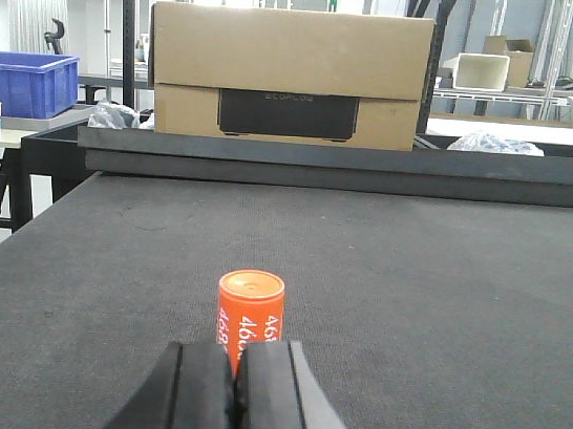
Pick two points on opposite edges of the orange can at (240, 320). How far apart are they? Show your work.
True size ~ 4.4 cm
Opposite edges: (217, 320), (282, 322)
Size in the image = sqrt((282 - 217)**2 + (322 - 320)**2) = 65 px
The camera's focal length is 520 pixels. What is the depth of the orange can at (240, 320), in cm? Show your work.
Depth = focal length * true size / size in the image = 520 * 4.4 / 65 = 35.2 cm
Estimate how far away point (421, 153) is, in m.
0.896
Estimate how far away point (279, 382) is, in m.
0.093
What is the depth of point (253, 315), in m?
0.336
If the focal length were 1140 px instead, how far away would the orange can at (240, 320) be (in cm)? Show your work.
Depth = focal length * true size / size in the image = 1140 * 4.4 / 65 = 77.2 cm
